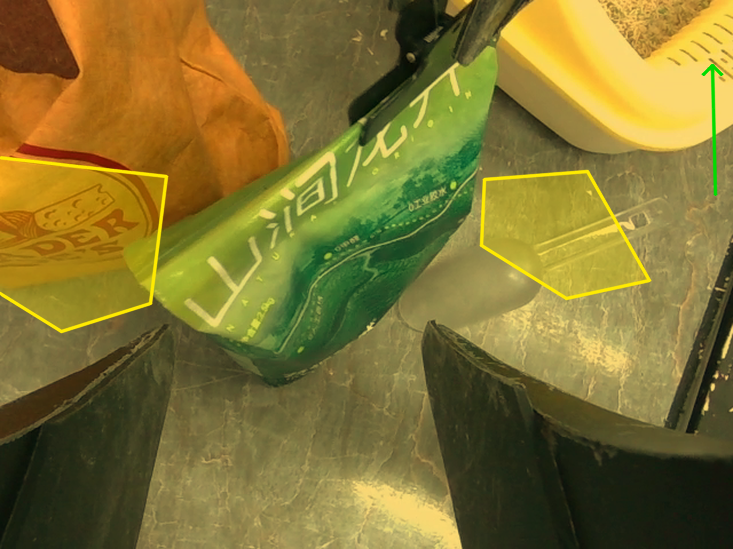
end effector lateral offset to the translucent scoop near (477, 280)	right: 13.9 cm
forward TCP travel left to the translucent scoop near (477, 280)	16.8 cm
